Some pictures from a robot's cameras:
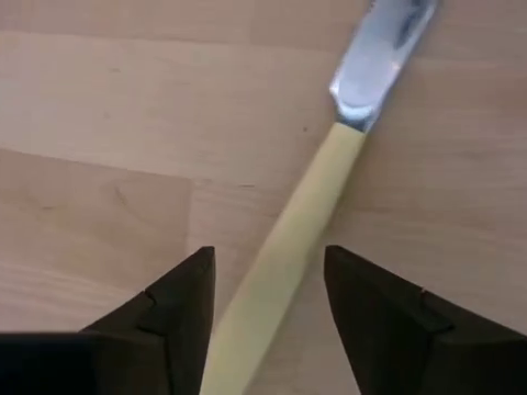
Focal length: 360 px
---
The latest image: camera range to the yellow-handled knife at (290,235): 115 millimeters
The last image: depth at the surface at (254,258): 124 millimeters
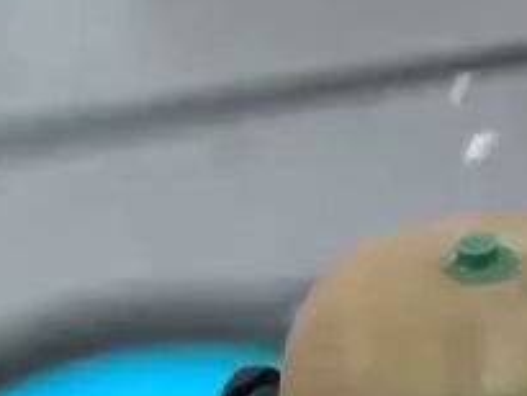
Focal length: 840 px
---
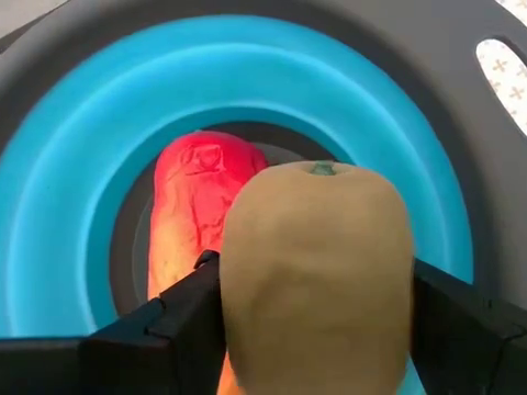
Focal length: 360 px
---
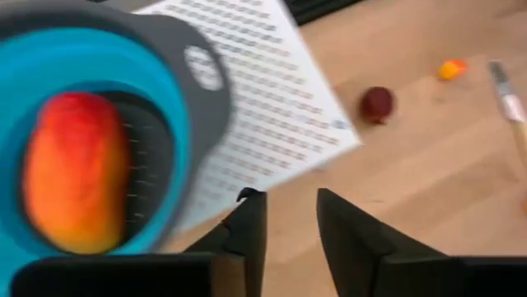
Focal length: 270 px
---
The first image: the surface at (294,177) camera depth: 117 millimeters
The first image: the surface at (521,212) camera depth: 105 millimeters
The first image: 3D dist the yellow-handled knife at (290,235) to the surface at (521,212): 65 millimeters
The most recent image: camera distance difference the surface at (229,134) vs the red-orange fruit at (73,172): 61 millimeters
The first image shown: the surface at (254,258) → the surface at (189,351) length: 54 millimeters
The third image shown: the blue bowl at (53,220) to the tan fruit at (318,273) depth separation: 92 millimeters
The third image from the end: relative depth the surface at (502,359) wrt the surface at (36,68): -1950 millimeters
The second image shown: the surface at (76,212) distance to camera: 1713 millimeters
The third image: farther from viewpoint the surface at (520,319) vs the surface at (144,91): the surface at (144,91)
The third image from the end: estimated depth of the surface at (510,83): 1689 millimeters
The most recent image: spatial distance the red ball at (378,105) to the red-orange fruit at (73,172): 335 millimeters
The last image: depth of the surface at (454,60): 386 millimeters
